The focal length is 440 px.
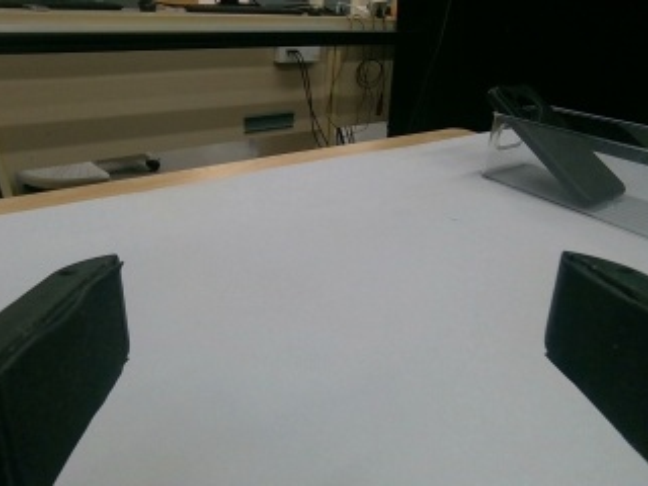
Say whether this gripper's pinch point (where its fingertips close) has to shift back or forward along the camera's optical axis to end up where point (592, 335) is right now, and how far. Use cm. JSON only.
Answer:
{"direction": "back", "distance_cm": 3.0}

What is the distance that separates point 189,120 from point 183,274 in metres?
1.311

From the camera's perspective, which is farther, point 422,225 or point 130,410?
point 422,225

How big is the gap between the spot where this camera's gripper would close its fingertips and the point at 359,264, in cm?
22.1

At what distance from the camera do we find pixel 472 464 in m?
0.193

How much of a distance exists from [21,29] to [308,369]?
4.198ft

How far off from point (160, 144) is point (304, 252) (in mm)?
1287

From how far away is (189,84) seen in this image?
55.91 inches

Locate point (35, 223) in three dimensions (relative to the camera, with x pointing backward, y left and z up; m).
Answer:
(-0.350, 0.243, 0.016)

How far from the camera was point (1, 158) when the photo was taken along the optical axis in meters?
1.196

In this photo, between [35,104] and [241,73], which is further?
[241,73]

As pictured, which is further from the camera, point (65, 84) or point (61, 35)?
point (65, 84)

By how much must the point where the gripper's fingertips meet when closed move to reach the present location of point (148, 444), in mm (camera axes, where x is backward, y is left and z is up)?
(-72, 77, -81)

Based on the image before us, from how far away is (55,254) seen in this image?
0.313 m

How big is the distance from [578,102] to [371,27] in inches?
33.46

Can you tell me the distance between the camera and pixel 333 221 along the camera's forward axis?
1.290ft

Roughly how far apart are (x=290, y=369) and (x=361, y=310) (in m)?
0.069

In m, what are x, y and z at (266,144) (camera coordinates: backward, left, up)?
(-1.719, 0.230, 0.386)

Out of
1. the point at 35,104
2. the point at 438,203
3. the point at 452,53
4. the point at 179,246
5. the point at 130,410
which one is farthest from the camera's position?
the point at 452,53

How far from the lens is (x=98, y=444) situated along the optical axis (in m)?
0.183

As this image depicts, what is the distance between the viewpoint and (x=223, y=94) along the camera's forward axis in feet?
4.943

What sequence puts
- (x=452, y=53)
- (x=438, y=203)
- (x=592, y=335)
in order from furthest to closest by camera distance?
(x=452, y=53) → (x=438, y=203) → (x=592, y=335)

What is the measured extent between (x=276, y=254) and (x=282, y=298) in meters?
0.057

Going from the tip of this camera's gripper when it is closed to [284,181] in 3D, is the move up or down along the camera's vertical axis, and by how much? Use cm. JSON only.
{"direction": "up", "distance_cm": 7.4}

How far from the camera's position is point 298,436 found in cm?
19.7

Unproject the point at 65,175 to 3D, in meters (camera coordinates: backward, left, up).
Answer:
(-1.718, 1.058, 0.278)

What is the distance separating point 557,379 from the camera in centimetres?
24.2
